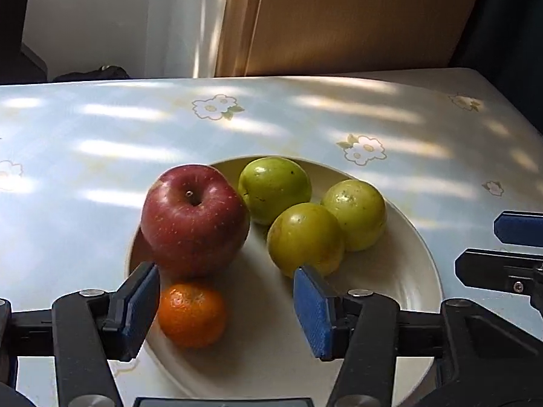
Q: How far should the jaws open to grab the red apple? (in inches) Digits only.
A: 2.2
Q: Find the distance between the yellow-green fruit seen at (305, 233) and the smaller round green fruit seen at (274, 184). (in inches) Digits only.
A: 1.7
